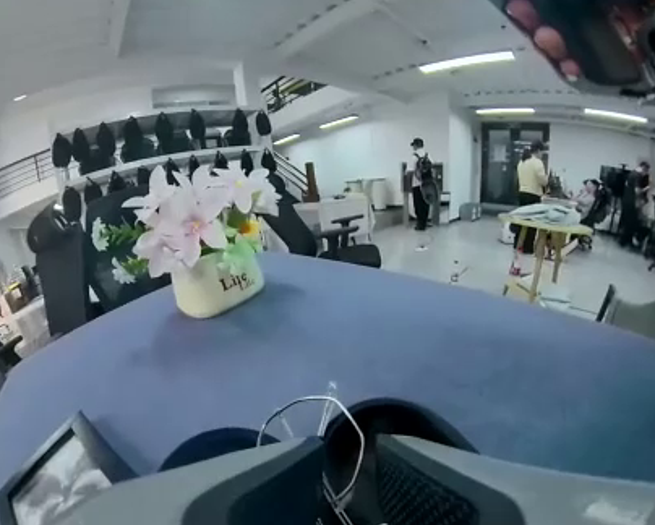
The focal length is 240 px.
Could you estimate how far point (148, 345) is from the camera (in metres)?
0.26

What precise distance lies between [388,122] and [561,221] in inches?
202.86

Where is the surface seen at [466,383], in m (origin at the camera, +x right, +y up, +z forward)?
(0.106, -0.089, 0.153)

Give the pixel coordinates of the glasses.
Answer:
[323, 431]

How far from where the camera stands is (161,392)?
0.605 feet

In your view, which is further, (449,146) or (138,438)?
(449,146)

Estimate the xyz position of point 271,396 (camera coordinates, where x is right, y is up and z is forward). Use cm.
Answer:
(-4.6, -10.2, 17.0)

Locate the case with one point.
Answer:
(209, 449)

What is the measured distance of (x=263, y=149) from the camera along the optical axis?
8.600 feet

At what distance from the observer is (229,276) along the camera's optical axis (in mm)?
317

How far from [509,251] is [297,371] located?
151.01 inches

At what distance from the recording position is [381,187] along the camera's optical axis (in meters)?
5.81

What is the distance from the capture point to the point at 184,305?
31.2 centimetres

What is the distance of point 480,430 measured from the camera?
0.372 feet

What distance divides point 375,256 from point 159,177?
147.0cm

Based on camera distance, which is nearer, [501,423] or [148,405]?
[501,423]

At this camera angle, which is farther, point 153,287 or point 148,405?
point 153,287

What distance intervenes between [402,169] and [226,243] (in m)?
5.42

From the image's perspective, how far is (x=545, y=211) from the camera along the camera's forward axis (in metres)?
1.13
